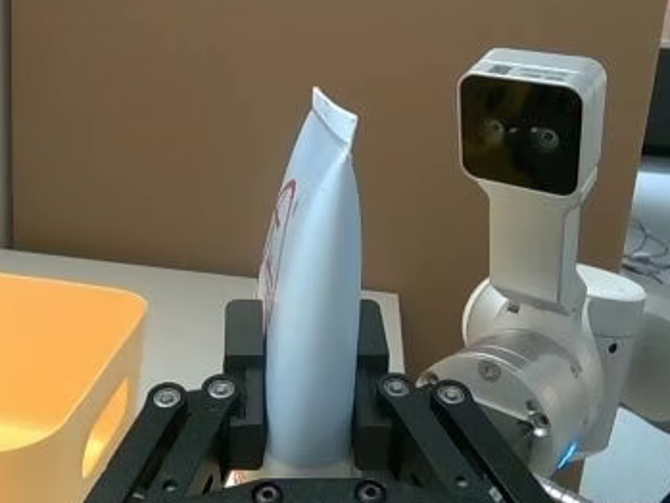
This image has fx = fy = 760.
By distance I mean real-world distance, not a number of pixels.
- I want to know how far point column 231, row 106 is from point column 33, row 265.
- It comes to 11.8 inches.
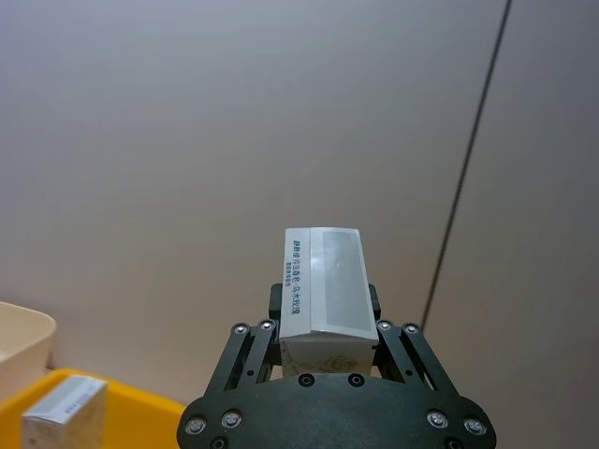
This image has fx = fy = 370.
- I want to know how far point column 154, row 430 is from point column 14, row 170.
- It comes to 14.8 inches.
